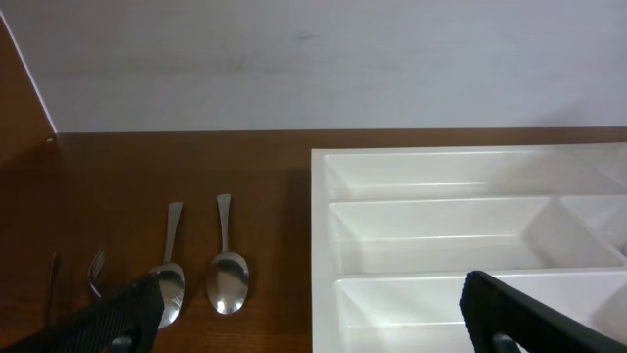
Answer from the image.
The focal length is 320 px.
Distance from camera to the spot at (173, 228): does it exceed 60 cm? Nope
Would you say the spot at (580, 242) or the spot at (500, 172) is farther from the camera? spot at (500, 172)
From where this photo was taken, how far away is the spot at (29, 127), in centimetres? 59.2
